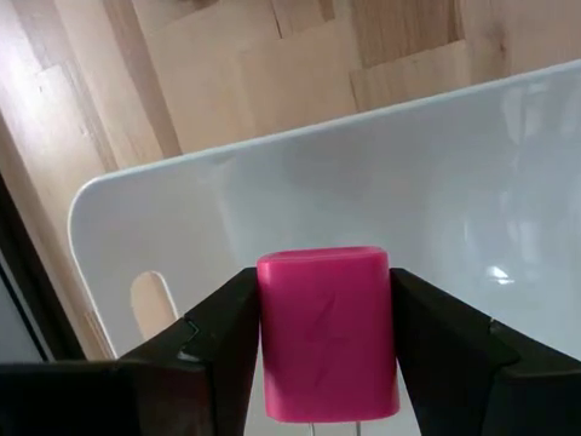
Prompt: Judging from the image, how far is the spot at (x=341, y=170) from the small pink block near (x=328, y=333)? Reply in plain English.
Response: In the real scene, the spot at (x=341, y=170) and the small pink block near (x=328, y=333) are separated by 0.090m, point to point.

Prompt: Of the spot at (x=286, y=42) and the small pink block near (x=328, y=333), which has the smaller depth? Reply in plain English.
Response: Measured from the camera, the closer of the spot at (x=286, y=42) and the small pink block near (x=328, y=333) is the small pink block near (x=328, y=333).

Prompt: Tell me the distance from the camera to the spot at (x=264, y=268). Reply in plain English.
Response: Along the camera's viewing axis, the spot at (x=264, y=268) is 0.091m out.

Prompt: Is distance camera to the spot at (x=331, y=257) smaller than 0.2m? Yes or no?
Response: Yes.

